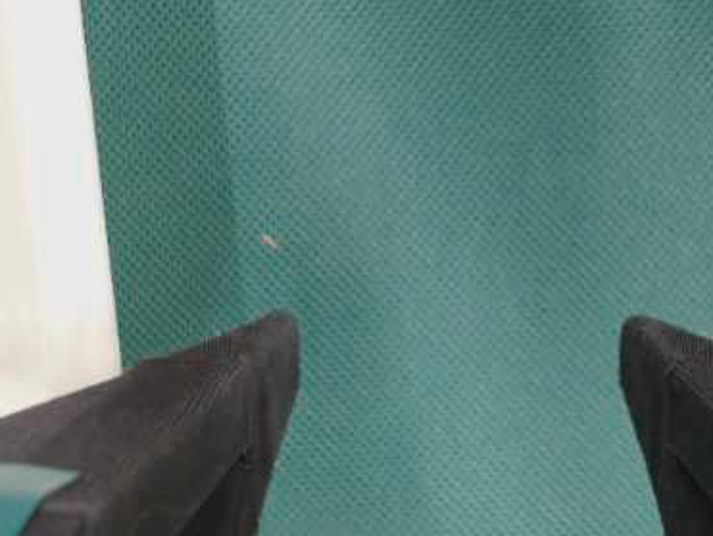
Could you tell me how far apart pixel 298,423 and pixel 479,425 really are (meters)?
Between pixel 298,423 and pixel 479,425, the distance is 0.031 m.
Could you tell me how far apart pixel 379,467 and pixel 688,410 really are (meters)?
Between pixel 379,467 and pixel 688,410, the distance is 0.091 m.
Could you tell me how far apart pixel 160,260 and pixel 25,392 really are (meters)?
Between pixel 160,260 and pixel 25,392, the distance is 0.032 m.
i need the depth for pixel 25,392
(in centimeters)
In this image, the depth of pixel 25,392 is roughly 21.2 cm.
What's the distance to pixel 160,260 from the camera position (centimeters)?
The camera sees pixel 160,260 at a depth of 21.1 cm.
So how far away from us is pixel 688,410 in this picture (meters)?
Relative to the camera, pixel 688,410 sits at a depth of 0.129 m.
